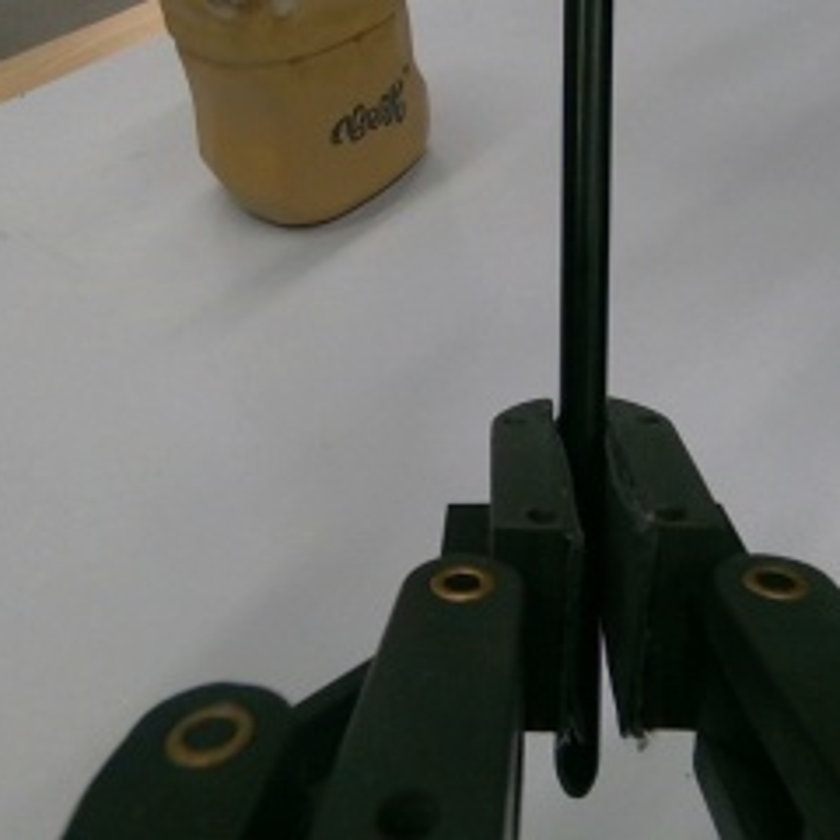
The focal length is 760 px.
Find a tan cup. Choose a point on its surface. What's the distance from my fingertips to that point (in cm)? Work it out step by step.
Where the fingertips would meet: at (567, 462), depth ≈ 11.2 cm
Tan cup: at (299, 64), depth ≈ 22.8 cm
Forward = object depth − fingertip depth = 22.8 − 11.2 = 11.6 cm
Right of the fingertips ≈ -7.0 cm
Down from the fingertips ≈ -11.3 cm
Total distance = √(forward² + right² + down²) = √(11.6² + (-7.0)² + (-11.3)²) = 17.6 cm
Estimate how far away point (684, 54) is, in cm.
33.2
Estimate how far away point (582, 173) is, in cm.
7.8
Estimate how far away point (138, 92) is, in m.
0.35
